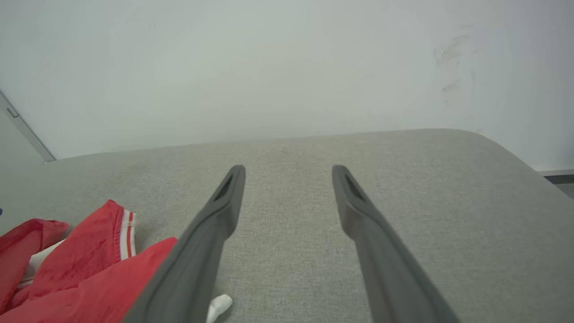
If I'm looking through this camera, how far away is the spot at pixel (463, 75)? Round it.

It's 55 cm away.

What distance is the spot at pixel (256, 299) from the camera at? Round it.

Estimated at 21 cm.

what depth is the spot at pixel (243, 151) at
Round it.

The spot at pixel (243, 151) sits about 44 cm away.

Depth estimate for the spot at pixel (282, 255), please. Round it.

About 24 cm.

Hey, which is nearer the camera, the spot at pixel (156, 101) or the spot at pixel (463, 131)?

The spot at pixel (463, 131) sits closer.

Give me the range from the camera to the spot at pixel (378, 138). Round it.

Roughly 43 cm.

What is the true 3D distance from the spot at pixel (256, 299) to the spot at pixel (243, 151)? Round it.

Around 28 cm, point to point.

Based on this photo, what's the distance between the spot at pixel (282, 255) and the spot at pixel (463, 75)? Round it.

About 64 cm.

